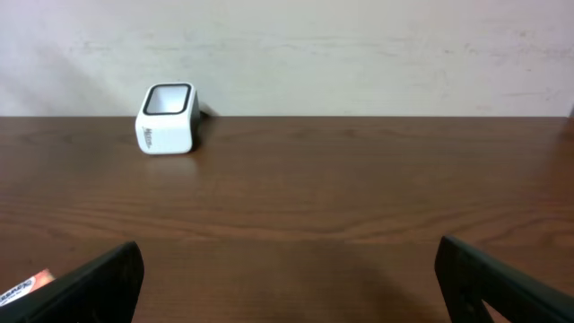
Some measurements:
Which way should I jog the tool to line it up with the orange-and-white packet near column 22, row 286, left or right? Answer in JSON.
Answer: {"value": "left"}
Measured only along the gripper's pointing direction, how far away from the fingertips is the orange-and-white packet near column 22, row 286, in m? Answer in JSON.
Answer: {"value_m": 0.123}
